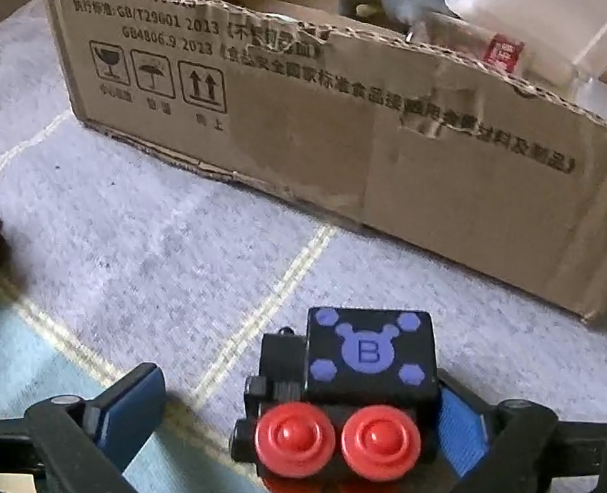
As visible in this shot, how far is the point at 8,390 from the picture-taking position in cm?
15.2

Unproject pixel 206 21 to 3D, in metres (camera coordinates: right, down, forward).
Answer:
(-0.031, -0.073, 0.161)

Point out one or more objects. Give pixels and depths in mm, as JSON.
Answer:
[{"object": "black toy train", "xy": [348, 398], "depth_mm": 121}, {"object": "cardboard box", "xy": [384, 133], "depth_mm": 160}]

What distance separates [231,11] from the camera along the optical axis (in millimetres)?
156

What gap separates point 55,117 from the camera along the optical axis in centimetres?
24.5

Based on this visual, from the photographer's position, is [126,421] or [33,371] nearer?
[126,421]

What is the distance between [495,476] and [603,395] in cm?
11.5

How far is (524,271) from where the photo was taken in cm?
16.8

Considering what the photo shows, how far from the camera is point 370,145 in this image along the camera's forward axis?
166 millimetres

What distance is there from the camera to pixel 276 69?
16.2 cm

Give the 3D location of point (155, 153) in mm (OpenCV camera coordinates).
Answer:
(-63, -40, 221)

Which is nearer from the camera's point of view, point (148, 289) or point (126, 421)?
point (126, 421)

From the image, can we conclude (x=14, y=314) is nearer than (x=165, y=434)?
No

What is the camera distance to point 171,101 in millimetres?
196

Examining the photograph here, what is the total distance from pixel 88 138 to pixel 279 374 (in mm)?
161

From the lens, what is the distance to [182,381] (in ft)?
0.52

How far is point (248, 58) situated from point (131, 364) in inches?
4.14

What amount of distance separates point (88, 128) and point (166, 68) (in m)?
0.08
